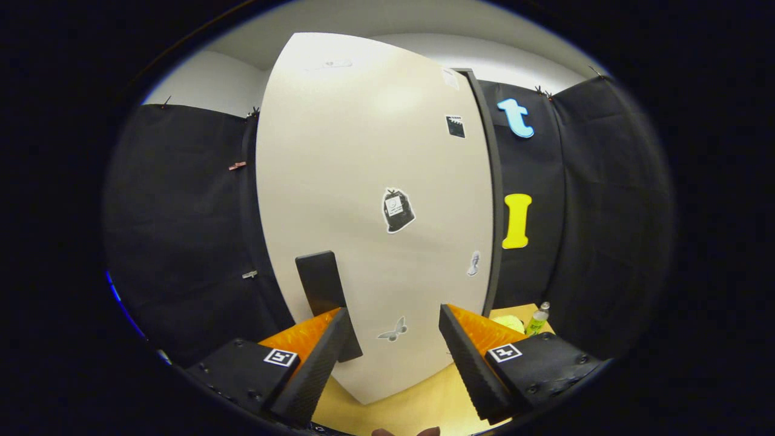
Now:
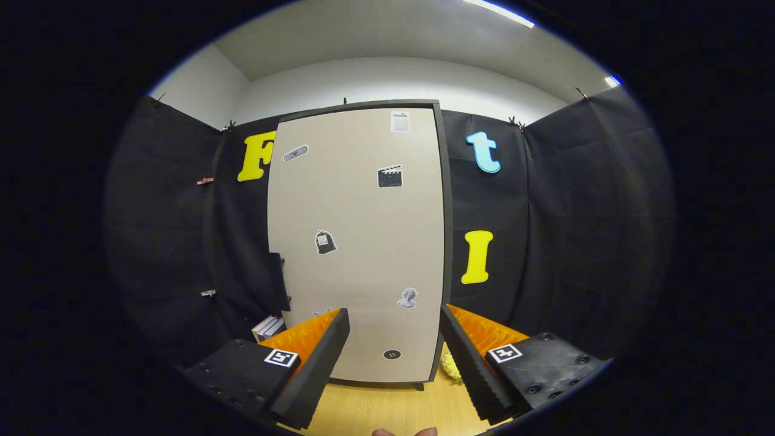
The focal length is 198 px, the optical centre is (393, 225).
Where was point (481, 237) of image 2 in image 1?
[520, 201]
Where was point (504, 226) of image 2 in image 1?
[542, 190]
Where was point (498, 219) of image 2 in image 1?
[536, 183]
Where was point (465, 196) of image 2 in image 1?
[503, 161]
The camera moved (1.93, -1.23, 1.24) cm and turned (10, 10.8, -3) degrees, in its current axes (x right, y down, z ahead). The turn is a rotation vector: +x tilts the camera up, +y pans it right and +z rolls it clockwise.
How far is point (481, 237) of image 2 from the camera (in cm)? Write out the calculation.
Same point in image 1: (520, 201)
Lens distortion: too large to triangulate
Estimated depth ≈ 91.2 cm
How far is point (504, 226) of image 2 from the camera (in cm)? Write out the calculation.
Same point in image 1: (542, 190)
Lens distortion: too large to triangulate
Estimated depth ≈ 90.7 cm
